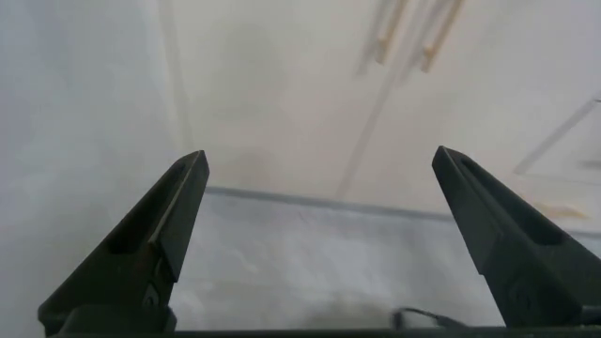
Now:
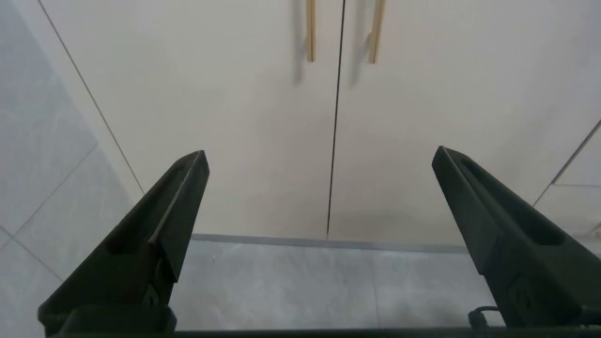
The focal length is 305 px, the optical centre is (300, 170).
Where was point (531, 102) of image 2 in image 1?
[514, 115]
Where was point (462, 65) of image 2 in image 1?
[478, 84]
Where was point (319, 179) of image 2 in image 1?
[348, 153]
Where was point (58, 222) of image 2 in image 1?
[142, 171]
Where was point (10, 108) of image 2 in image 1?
[129, 71]
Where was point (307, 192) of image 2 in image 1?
[335, 162]
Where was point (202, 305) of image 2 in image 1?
[227, 249]
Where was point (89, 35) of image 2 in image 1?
[198, 14]
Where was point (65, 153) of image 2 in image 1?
[149, 111]
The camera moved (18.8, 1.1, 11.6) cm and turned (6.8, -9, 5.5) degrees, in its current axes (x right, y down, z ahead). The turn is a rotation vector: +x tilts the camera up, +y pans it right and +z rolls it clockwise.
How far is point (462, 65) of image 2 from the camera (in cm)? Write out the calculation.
In image 1: (478, 84)
Lens distortion: small
Corrected for the turn = (478, 84) rotated by (-6.8, 9, -5.5) degrees = (534, 95)
Parallax in x = 534 - 462 = 72 px
Pixels from centre = 534 - 300 = 234 px
Depth = (focal length * move right - pixels from centre * move ahead) / parallax = (305 * 18.8 - 234 * 11.6) / 72 = (5734 - 2714.4) / 72 = 3019.6 / 72 = 41.9 cm
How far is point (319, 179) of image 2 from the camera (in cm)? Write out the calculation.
In image 1: (348, 153)
Lens distortion: small
Corrected for the turn = (348, 153) rotated by (-6.8, 9, -5.5) degrees = (399, 182)
Parallax in x = 399 - 319 = 80 px
Pixels from centre = 399 - 300 = 99 px
Depth = (focal length * move right - pixels from centre * move ahead) / parallax = (305 * 18.8 - 99 * 11.6) / 80 = (5734 - 1148.4) / 80 = 4585.6 / 80 = 57.3 cm
